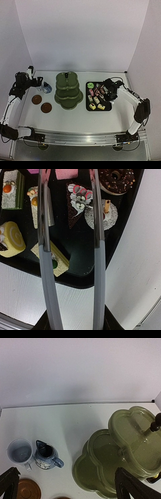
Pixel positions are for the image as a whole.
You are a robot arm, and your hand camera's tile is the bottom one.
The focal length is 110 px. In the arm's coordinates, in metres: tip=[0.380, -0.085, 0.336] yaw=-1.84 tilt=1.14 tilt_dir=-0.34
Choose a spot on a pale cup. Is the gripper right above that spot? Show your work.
Pale cup: at (20, 451)
Where the gripper would land: (53, 490)
Offset right in the image ≈ -0.133 m
Offset up in the image ≈ 0.124 m
Image right, in the arm's axes = (cos(yaw), sin(yaw)) = (cos(-1.84), sin(-1.84)) = (-0.266, -0.964)
Image up, in the arm's axes = (-sin(yaw), cos(yaw)) = (0.964, -0.266)
Move = offset right · image right + offset up · image up = -0.133 · (-0.266, -0.964) + 0.124 · (0.964, -0.266) = (0.155, 0.095) m
Goal = tip + move = (0.380, -0.085) + (0.155, 0.095) = (0.535, 0.010) m
Length of the move = √(0.155² + 0.095²) = 0.182 m
Lined up (within 0.02 m)? 0.182 ≥ 0.02, so no
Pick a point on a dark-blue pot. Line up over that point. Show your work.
Dark-blue pot: at (44, 455)
Where the gripper would land: (53, 490)
Offset right in the image ≈ -0.038 m
Offset up in the image ≈ 0.115 m
Image right, in the arm's axes = (cos(yaw), sin(yaw)) = (cos(-1.84), sin(-1.84)) = (-0.266, -0.964)
Image up, in the arm's axes = (-sin(yaw), cos(yaw)) = (0.964, -0.266)
Move = offset right · image right + offset up · image up = -0.038 · (-0.266, -0.964) + 0.115 · (0.964, -0.266) = (0.121, 0.006) m
Goal = tip + move = (0.380, -0.085) + (0.121, 0.006) = (0.501, -0.079) m
Length of the move = √(0.121² + 0.006²) = 0.121 m
Lined up already (within 0.02 m)? 0.121 ≥ 0.02, so no
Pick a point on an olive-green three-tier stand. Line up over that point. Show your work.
Olive-green three-tier stand: at (124, 452)
Where the gripper would land: (53, 490)
Offset right in the image ≈ 0.129 m
Offset up in the image ≈ 0.055 m
Image right, in the arm's axes = (cos(yaw), sin(yaw)) = (cos(-1.84), sin(-1.84)) = (-0.266, -0.964)
Image up, in the arm's axes = (-sin(yaw), cos(yaw)) = (0.964, -0.266)
Move = offset right · image right + offset up · image up = 0.129 · (-0.266, -0.964) + 0.055 · (0.964, -0.266) = (0.019, -0.139) m
Goal = tip + move = (0.380, -0.085) + (0.019, -0.139) = (0.399, -0.224) m
Length of the move = √(0.019² + (-0.139)²) = 0.140 m
Lined up already (within 0.02 m)? 0.140 ≥ 0.02, so no
